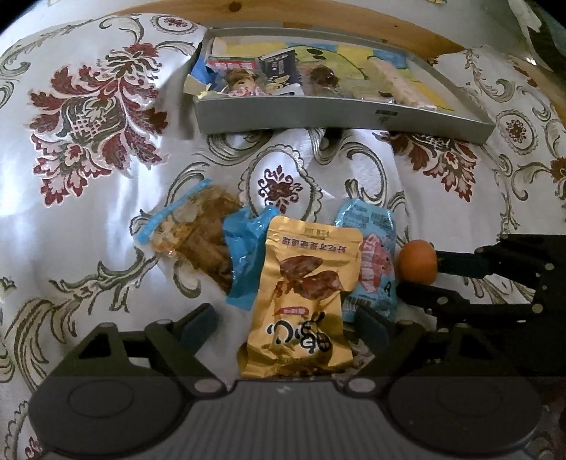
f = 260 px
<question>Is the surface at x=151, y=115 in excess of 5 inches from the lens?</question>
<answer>yes</answer>
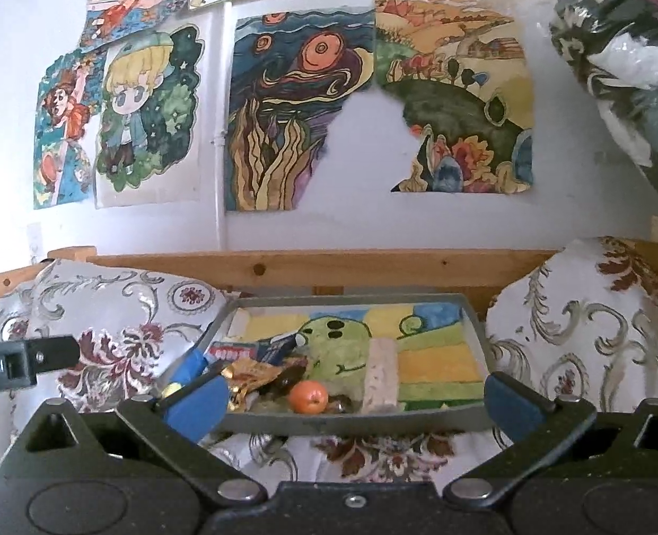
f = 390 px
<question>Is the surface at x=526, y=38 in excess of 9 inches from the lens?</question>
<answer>yes</answer>
